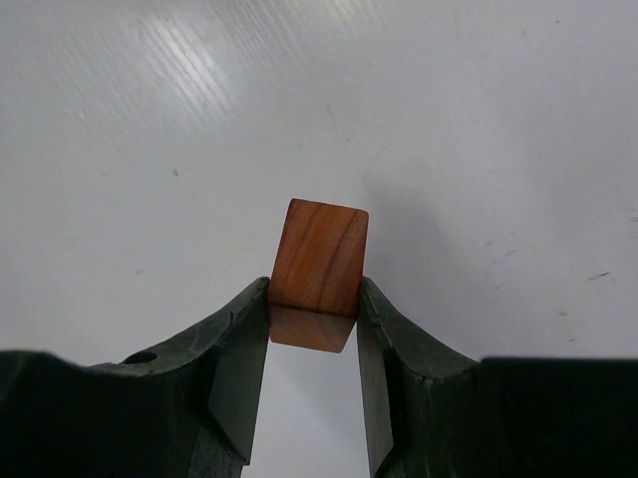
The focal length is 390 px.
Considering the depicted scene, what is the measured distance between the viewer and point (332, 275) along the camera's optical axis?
0.439 feet

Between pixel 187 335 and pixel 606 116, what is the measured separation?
21.1cm

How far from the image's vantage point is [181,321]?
0.246 m

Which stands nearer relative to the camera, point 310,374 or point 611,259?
point 611,259

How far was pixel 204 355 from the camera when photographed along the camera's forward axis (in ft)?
0.251

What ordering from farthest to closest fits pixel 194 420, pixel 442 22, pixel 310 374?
pixel 310 374 → pixel 442 22 → pixel 194 420

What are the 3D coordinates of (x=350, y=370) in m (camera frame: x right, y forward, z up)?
(0.015, 0.250, -0.086)

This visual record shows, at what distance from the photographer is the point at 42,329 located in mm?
256

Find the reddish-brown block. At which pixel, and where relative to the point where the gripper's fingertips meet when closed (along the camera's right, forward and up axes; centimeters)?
[319, 255], offset (0.3, -1.4, 1.2)

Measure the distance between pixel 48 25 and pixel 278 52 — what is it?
11.5cm

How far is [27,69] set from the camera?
200mm

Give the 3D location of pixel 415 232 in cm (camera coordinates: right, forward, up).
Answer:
(4.8, 21.6, 0.2)

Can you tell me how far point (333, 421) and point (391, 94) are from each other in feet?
0.693

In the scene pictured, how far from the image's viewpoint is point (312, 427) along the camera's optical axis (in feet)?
0.882

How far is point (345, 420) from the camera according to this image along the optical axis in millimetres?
265

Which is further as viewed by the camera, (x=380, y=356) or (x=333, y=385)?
(x=333, y=385)

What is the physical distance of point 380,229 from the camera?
8.51 inches

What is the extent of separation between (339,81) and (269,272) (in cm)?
11.2
